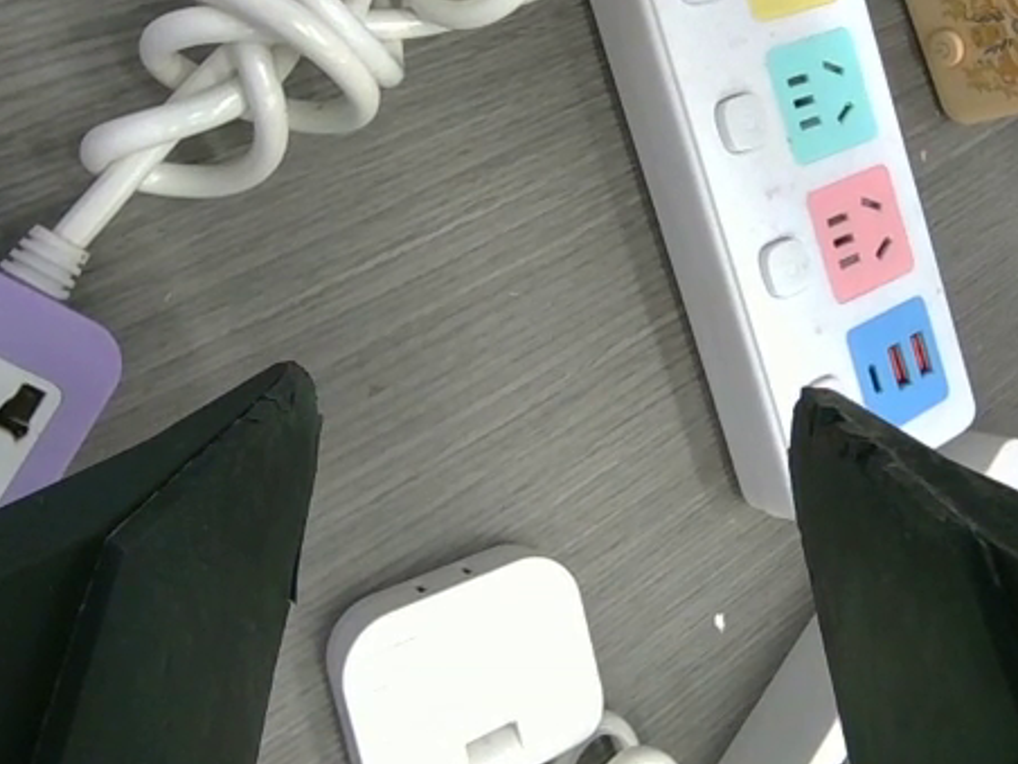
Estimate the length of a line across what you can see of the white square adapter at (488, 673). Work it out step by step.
True size ≈ 6.5 cm
Edge pixels: (343, 728), (588, 637)
Size in the image = √((588 - 343)² + (728 - 637)²) = 261 px
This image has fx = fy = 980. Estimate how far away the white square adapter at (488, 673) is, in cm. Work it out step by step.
Distance from the camera = focal length × true size / size in the image = 980 × 6.5 / 261 = 24.4 cm
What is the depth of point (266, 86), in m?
0.199
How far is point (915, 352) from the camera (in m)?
0.294
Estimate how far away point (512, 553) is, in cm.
25.5
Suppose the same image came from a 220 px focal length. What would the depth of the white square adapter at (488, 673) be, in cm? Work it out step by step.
Distance from the camera = focal length × true size / size in the image = 220 × 6.5 / 261 = 5.5 cm
